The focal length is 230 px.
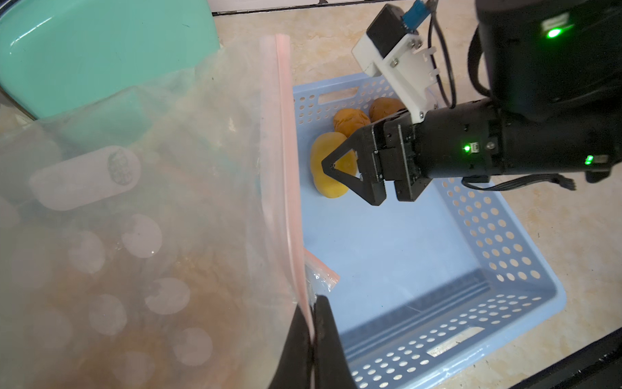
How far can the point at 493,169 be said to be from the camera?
0.534 feet

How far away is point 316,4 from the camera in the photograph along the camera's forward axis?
0.54m

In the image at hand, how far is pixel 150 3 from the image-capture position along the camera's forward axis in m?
0.24

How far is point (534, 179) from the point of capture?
0.16m

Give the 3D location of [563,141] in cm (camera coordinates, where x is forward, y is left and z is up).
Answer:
(13.1, -14.5, 2.9)

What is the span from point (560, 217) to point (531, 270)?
0.618 feet

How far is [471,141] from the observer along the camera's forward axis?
0.533ft

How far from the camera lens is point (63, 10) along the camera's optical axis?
187 millimetres

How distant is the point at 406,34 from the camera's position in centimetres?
17.5

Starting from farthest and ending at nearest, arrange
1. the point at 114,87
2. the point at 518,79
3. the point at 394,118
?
the point at 114,87 > the point at 394,118 > the point at 518,79

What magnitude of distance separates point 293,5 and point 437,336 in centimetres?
64.9

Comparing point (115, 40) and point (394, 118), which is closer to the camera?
point (394, 118)

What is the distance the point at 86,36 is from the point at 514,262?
51.5 centimetres

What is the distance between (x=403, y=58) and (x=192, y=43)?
28.7 centimetres

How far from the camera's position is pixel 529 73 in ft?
0.36

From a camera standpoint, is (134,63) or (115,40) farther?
(134,63)

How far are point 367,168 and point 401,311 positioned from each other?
0.20 metres

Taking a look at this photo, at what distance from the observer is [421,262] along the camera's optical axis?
1.067ft

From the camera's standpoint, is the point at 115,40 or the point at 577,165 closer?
the point at 577,165

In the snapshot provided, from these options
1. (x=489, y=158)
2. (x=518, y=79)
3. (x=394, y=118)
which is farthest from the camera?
(x=394, y=118)

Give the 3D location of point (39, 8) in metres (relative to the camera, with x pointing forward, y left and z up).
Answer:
(0.179, 0.223, 0.143)

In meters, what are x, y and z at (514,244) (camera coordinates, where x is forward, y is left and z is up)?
(0.280, -0.245, -0.056)

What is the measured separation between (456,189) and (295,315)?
335mm
